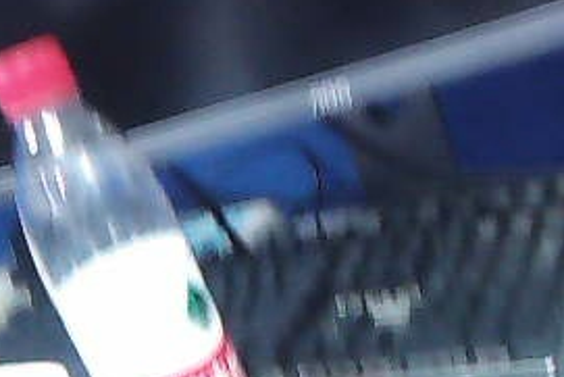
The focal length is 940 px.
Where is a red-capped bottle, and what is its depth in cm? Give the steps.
Pixel: (117, 267)
Edge pixels: (44, 284), (177, 225)
Apparent size = sqrt((177 - 44)^2 + (284 - 225)^2) = 145 px
Real size: about 6.1 cm
Distance = focal length * real size / apparent size = 940 * 6.1 / 145 = 39.5 cm
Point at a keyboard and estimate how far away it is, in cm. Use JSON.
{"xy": [446, 294], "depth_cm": 47.2}
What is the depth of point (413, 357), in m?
0.449
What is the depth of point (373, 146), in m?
0.592
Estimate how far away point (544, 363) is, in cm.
41.4
